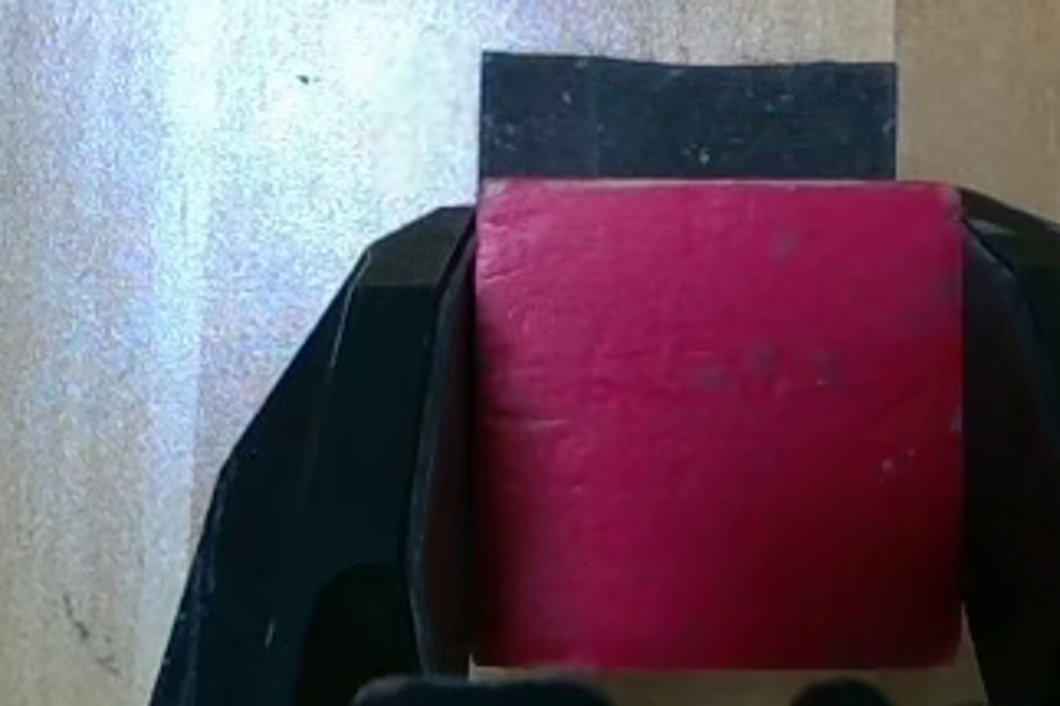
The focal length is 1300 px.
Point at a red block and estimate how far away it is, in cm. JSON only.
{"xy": [717, 464], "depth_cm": 10.6}
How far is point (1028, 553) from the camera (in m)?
0.09
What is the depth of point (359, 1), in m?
0.15
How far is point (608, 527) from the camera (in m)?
0.11
